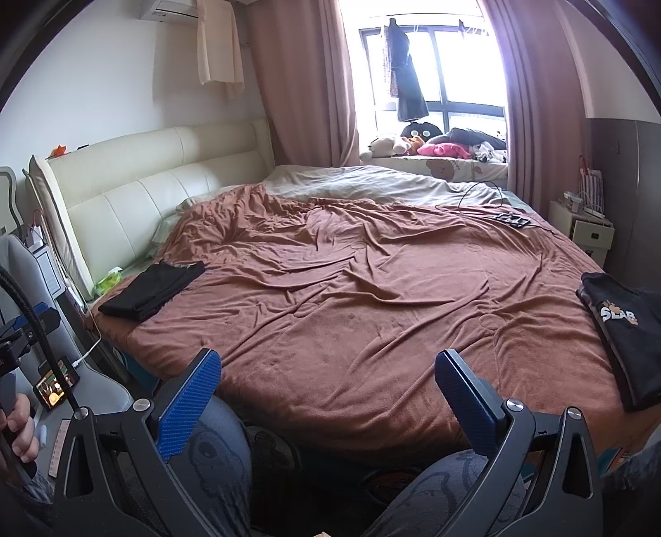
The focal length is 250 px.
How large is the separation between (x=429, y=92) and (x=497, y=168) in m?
0.84

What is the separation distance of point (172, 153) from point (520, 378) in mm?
1702

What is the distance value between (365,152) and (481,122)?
1059mm

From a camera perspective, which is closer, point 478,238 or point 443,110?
point 478,238

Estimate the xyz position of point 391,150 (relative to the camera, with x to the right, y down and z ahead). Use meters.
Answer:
(0.424, -0.846, 1.572)

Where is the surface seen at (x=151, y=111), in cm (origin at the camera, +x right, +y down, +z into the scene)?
(-100.5, -95.2, 103.2)

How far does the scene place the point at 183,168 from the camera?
4.218 ft

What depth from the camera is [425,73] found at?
1494mm

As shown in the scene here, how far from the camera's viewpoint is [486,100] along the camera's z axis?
144.6 cm

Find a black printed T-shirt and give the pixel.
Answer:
(624,326)

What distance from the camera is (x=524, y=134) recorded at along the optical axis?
3.342 feet

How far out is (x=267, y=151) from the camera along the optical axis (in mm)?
1851

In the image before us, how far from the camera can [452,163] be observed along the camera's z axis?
142.4 centimetres

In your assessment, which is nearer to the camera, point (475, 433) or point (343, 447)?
point (475, 433)

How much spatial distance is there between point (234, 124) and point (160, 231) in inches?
41.02

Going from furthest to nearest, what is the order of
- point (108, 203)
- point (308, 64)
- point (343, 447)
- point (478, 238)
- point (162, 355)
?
1. point (308, 64)
2. point (108, 203)
3. point (478, 238)
4. point (162, 355)
5. point (343, 447)

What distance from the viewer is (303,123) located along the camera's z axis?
1677 mm

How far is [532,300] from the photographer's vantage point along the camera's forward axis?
348mm
